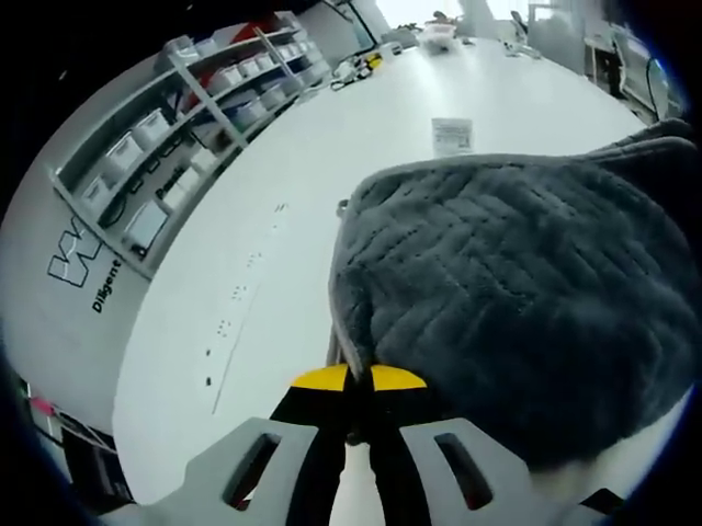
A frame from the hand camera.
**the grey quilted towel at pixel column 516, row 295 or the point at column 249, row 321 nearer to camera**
the grey quilted towel at pixel column 516, row 295

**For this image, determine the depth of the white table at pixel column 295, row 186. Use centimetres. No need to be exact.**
32cm

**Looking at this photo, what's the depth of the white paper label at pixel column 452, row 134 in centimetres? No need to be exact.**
14cm

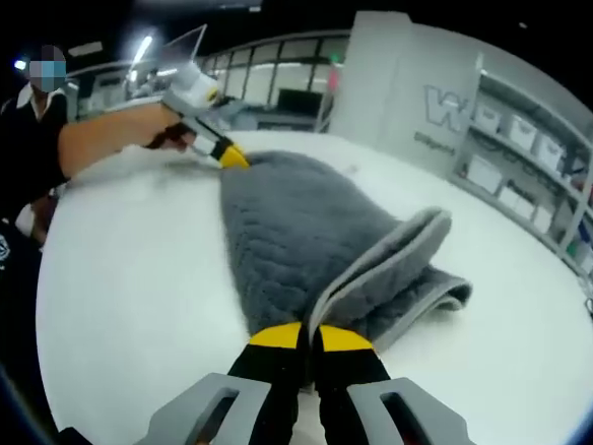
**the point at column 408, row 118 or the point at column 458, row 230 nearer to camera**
the point at column 458, row 230

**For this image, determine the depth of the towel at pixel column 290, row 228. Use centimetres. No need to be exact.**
18cm

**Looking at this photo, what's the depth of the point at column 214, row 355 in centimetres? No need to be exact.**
10cm

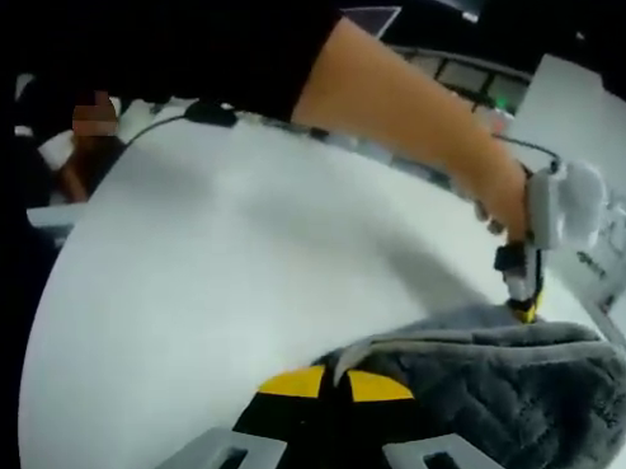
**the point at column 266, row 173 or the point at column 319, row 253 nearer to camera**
the point at column 319, row 253

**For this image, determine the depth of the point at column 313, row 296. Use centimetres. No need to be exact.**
18cm

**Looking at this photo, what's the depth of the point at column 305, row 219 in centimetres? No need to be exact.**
27cm

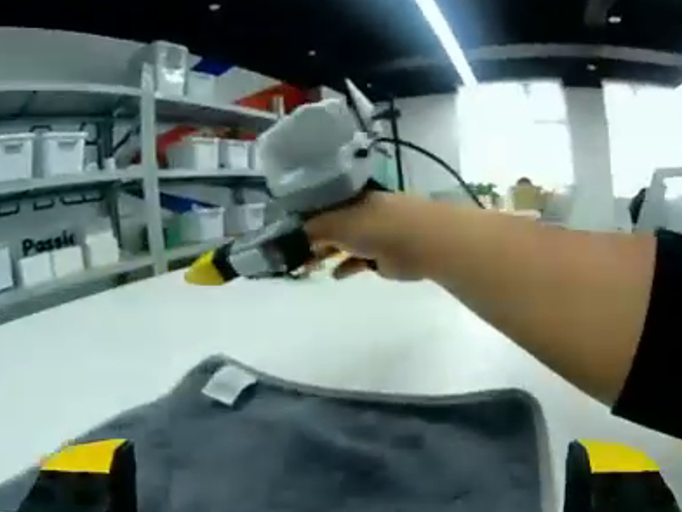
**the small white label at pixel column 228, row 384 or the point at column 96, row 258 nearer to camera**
the small white label at pixel column 228, row 384

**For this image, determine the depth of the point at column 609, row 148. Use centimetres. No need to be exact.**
414cm

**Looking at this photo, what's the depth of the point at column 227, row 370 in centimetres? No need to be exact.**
32cm

